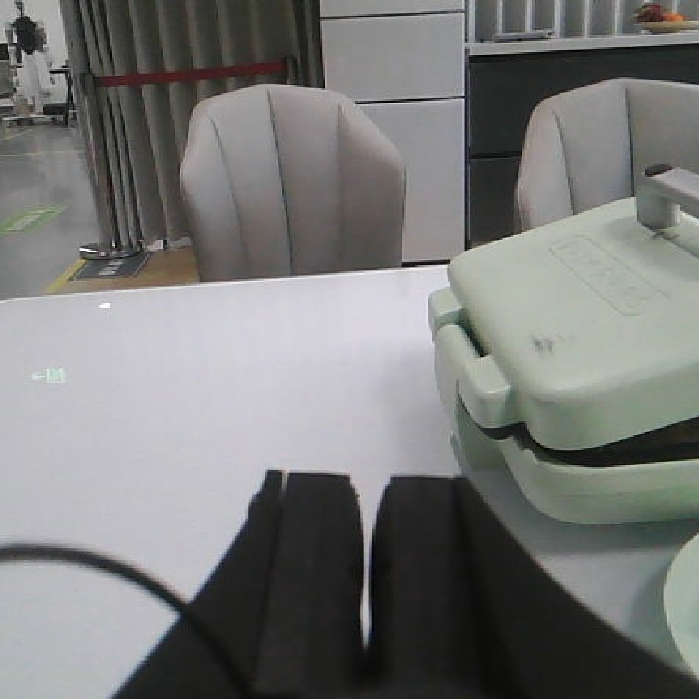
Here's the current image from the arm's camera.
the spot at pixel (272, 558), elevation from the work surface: 20.3 centimeters
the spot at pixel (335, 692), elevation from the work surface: 20.3 centimeters
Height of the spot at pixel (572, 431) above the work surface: 7.9 centimeters
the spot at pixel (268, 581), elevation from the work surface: 20.3 centimeters
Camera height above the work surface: 25.9 centimeters
